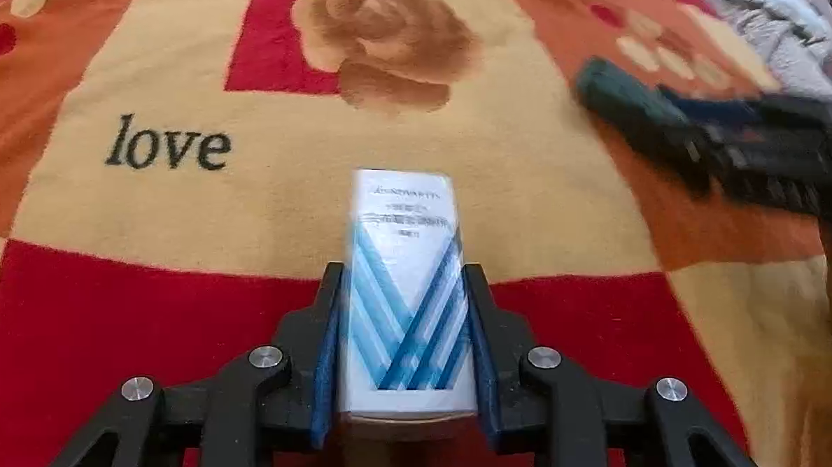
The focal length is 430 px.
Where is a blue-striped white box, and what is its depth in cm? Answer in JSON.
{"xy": [406, 366], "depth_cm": 8.6}
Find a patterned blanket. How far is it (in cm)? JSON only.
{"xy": [118, 110], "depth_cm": 15.9}
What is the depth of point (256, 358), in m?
0.075
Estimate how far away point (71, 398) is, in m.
0.085
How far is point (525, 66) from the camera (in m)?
0.226
